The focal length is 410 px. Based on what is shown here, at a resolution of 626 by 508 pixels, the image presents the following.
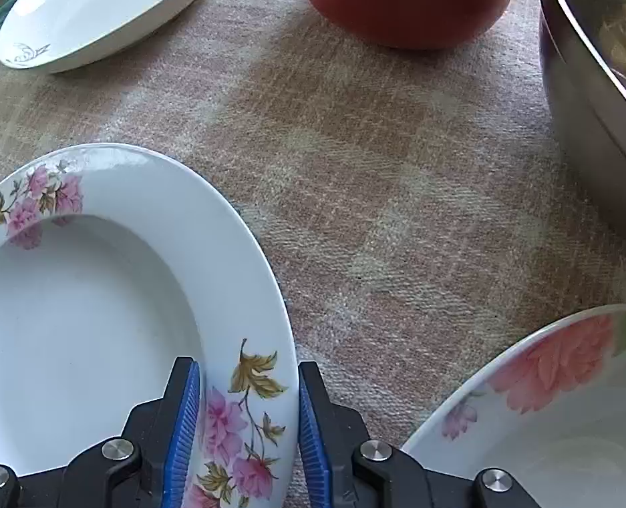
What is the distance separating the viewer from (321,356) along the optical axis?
0.141 meters

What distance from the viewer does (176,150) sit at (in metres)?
0.174

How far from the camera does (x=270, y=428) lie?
10.8 cm

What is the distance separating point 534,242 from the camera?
0.456ft

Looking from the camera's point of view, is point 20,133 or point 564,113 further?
point 20,133

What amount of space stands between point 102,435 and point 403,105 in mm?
182

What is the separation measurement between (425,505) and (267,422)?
5.6cm

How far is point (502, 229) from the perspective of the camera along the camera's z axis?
0.469ft

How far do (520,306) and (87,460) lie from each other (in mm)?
139

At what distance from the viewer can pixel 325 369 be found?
0.458 feet

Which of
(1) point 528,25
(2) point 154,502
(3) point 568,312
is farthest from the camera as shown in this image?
(1) point 528,25

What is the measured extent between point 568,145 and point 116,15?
26.7cm

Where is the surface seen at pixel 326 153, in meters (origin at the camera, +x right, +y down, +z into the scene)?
(0.006, -0.040, 0.162)

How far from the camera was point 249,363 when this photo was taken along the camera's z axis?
0.116 meters

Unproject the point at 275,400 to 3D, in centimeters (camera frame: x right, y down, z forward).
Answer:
(-1.0, 4.1, 11.0)

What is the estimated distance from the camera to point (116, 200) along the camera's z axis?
0.463ft

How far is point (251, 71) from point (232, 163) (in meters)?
0.052

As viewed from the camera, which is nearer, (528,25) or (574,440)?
(574,440)

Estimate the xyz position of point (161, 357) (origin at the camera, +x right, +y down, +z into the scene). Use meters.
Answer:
(-0.054, 0.038, 0.139)

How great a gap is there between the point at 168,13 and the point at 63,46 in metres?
0.099

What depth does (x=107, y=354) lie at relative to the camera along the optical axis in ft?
0.472

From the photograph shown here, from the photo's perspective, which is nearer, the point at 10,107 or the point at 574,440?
the point at 574,440

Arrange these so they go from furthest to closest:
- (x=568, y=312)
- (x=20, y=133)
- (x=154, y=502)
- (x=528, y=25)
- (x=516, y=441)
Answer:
1. (x=20, y=133)
2. (x=528, y=25)
3. (x=568, y=312)
4. (x=516, y=441)
5. (x=154, y=502)
